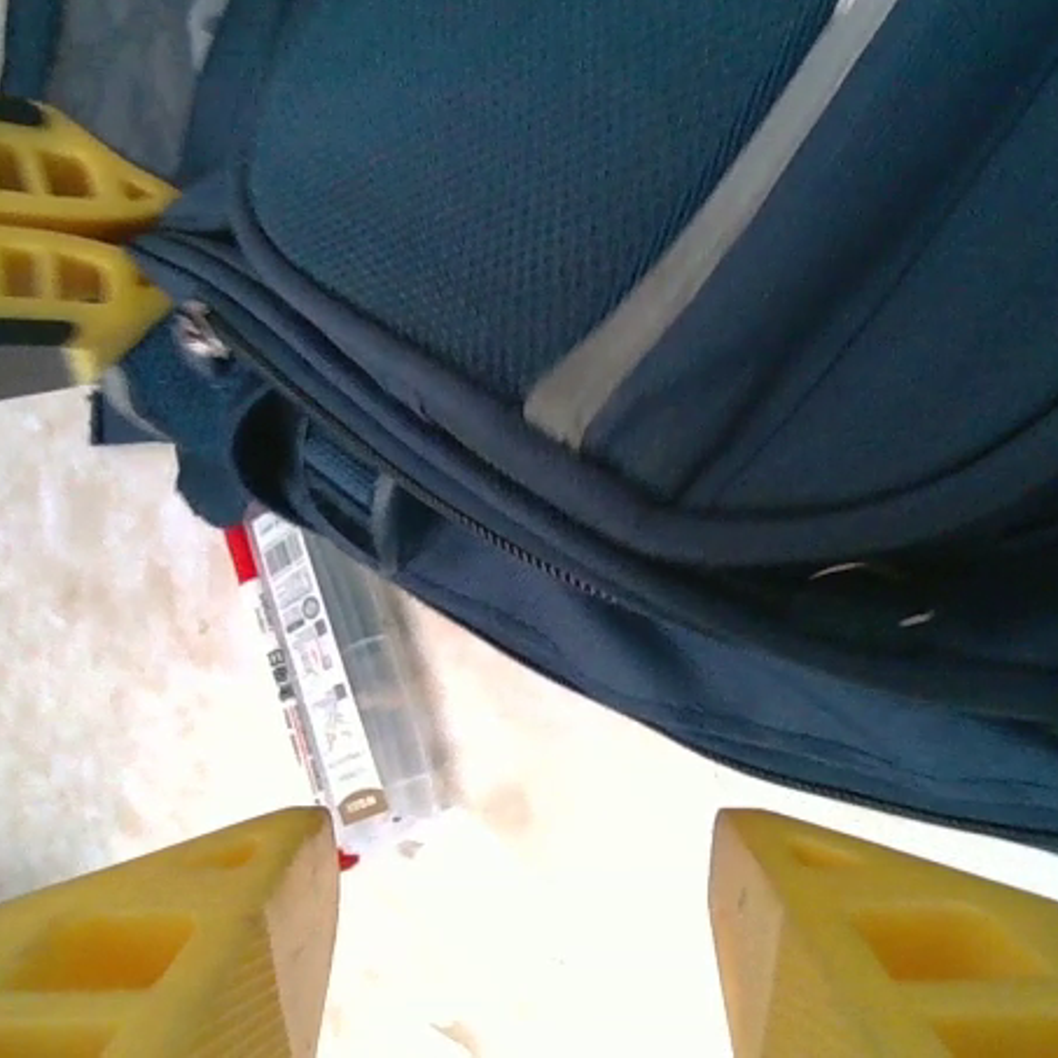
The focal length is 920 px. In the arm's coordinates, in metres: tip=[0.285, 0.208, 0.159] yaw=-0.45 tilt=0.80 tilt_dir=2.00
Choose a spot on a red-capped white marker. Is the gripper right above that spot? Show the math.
Red-capped white marker: at (279, 659)
Where the gripper would land: (830, 713)
Error right in the picture ≈ -0.206 m
Error up in the picture ≈ -0.012 m, ignoring height (the point only appears above the landing spot because of the viewpoint)
Picture right, in the arm's axes = (cos(yaw), sin(yaw)) = (cos(-0.45), sin(-0.45)) = (0.900, -0.435)
Picture up, in the arm's axes = (-sin(yaw), cos(yaw)) = (0.435, 0.900)
Move = error right × picture right + error up × picture up = -0.206 × (0.900, -0.435) + (-0.012) × (0.435, 0.900) = (-0.191, 0.079) m
Goal = tip + move = (0.285, 0.208) + (-0.191, 0.079) = (0.094, 0.287) m
Distance to move = √((-0.191)² + 0.079²) = 0.207 m
Lined up (within 0.02 m)? 0.207 ≥ 0.02, so no
